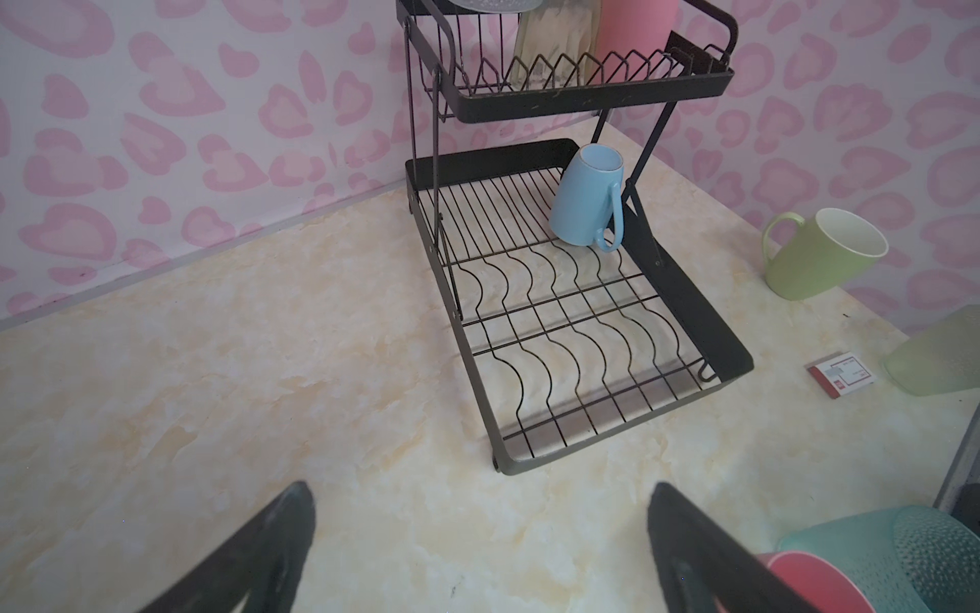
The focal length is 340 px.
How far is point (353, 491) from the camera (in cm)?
32.4
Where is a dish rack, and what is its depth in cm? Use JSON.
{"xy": [593, 339], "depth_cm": 41.2}
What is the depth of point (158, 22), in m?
0.33
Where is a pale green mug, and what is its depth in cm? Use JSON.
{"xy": [835, 248], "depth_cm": 42.1}
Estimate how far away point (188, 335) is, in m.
0.40
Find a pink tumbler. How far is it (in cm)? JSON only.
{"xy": [634, 22], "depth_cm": 31.6}
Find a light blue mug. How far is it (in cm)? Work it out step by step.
Pixel: (587, 203)
Edge pixels: (558, 188), (621, 201)
Apparent span = √((621 - 558)² + (201 - 188)²) = 64 px
Real span ≈ 8.2 cm
Distance from the camera = focal length × real span / apparent span = 340 × 8.2 / 64 = 43.6 cm
